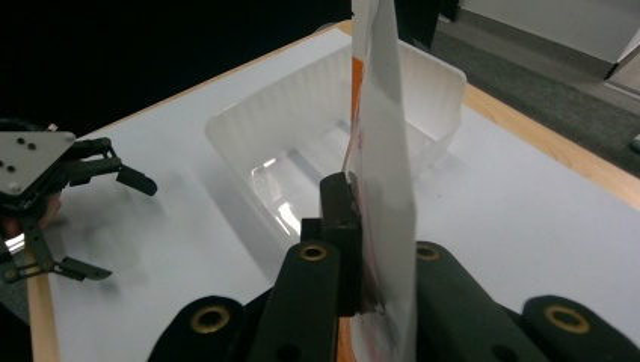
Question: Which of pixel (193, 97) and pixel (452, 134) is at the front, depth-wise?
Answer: pixel (452, 134)

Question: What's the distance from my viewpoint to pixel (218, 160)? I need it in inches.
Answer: 15.8

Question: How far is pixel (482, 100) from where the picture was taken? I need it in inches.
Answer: 17.9

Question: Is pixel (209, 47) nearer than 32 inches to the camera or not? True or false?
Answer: false

